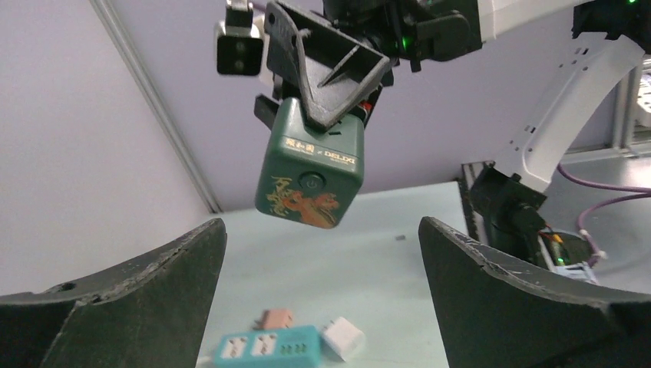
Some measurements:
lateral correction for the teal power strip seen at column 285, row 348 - left
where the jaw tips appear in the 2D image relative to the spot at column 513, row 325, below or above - above
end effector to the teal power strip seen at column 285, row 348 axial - 3 cm
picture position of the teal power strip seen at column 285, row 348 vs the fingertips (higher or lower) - lower
